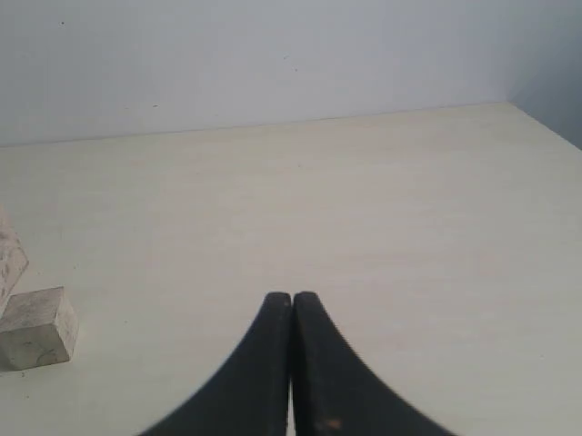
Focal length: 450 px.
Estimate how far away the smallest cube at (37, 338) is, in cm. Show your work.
True span ~ 5.4 cm
Edge pixels: (29, 291), (42, 365)
Apparent span = sqrt((42 - 29)**2 + (365 - 291)**2) = 75 px
Depth = focal length * true span / apparent span = 450 * 5.4 / 75 = 32.4 cm
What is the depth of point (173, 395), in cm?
30.5
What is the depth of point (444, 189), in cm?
50.6
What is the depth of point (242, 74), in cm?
63.5
